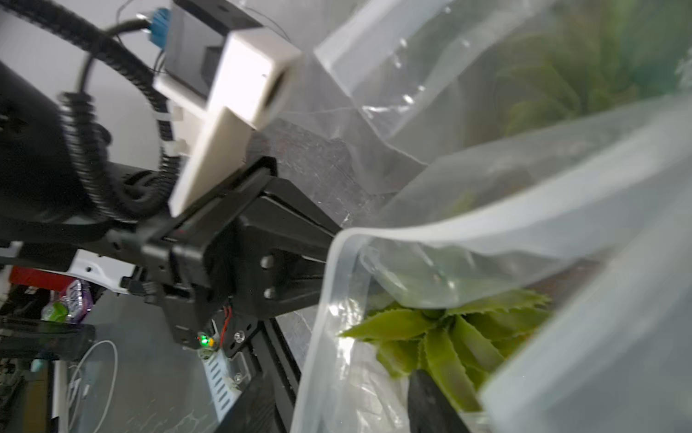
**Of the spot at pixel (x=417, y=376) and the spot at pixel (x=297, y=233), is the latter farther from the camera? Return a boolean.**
true

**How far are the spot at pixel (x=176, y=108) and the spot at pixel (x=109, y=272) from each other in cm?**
31.0

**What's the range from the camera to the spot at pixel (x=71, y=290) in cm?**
75.4

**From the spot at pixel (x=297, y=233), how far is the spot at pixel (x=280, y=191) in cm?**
2.8

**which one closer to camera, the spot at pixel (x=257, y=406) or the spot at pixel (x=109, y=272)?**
spot at pixel (x=257, y=406)

